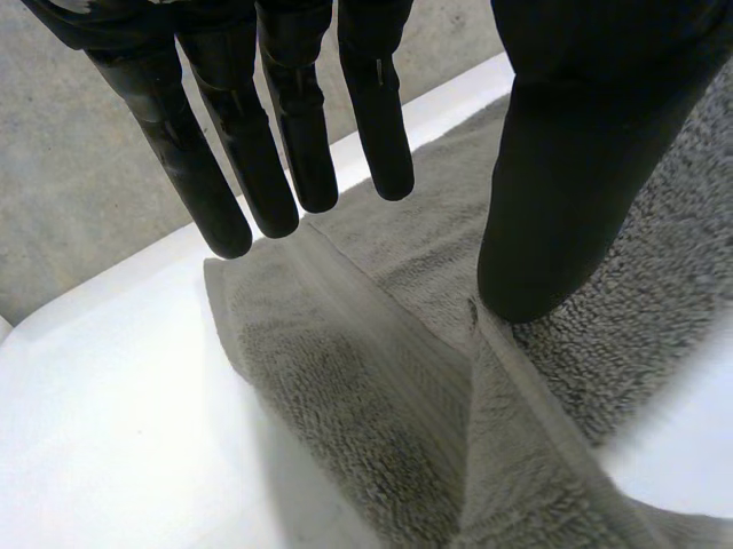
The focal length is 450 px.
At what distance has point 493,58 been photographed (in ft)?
2.39

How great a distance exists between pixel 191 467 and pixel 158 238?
503 millimetres

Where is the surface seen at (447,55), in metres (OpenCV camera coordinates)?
(0.126, -0.354, 0.709)

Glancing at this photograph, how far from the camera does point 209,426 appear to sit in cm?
23.4

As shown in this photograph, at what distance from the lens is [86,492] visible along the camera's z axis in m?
0.23

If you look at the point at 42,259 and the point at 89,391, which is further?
the point at 42,259

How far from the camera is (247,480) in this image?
194 mm

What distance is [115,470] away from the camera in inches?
9.33

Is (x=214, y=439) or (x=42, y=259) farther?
(x=42, y=259)

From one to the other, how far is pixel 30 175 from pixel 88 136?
0.284 feet

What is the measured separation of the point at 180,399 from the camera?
266 millimetres

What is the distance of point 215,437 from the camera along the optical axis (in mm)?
224

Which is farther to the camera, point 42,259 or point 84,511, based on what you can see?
point 42,259

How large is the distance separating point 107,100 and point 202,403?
49.1cm

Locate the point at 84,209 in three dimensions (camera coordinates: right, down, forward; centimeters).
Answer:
(-38.0, -9.2, 59.7)

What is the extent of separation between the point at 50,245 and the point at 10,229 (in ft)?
0.15

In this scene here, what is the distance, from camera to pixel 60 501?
0.24 meters
